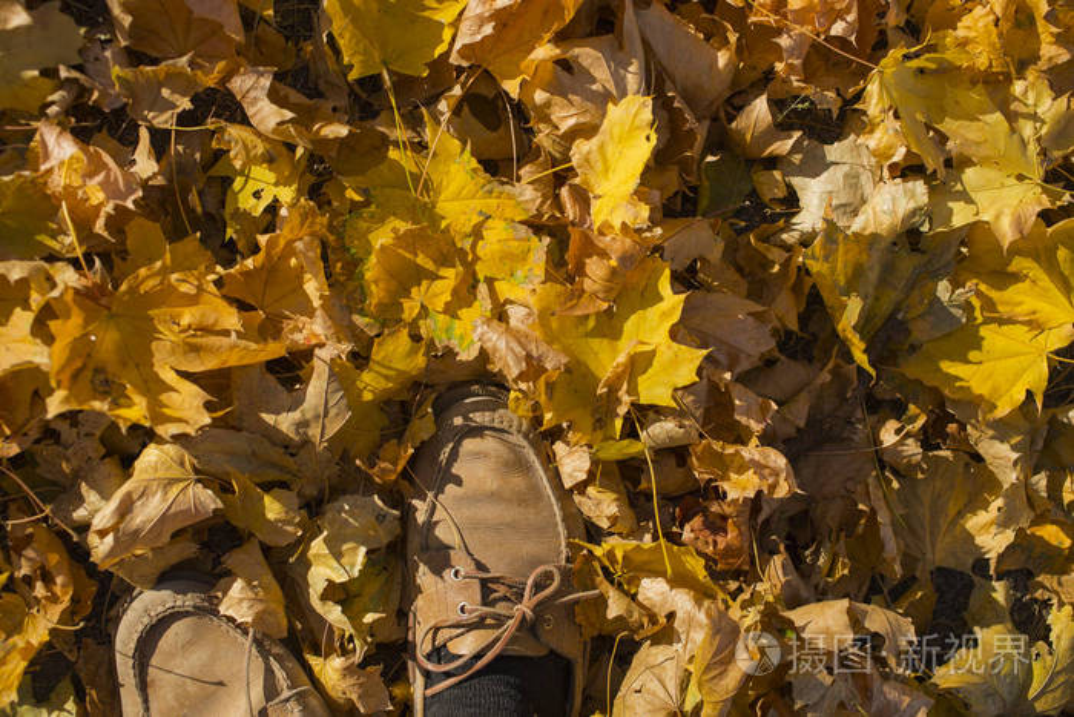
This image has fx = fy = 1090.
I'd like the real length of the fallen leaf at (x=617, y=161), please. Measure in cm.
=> 7.7
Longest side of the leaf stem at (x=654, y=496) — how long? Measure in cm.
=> 11.1
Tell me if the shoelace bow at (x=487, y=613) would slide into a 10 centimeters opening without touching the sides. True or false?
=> true
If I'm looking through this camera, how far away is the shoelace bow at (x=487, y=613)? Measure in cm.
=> 71.6
